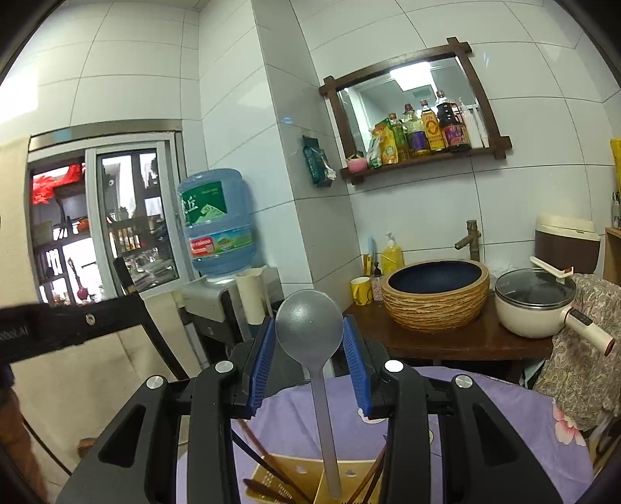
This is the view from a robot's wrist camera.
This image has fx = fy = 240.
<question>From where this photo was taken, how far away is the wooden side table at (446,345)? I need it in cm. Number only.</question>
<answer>55.8</answer>
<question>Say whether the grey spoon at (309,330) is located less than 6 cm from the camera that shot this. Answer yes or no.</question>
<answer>No.</answer>
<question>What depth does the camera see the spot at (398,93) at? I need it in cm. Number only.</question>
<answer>81.4</answer>
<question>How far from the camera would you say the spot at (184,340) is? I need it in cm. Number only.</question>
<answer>90.8</answer>
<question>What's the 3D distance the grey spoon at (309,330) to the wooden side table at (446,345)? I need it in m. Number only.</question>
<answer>0.614</answer>
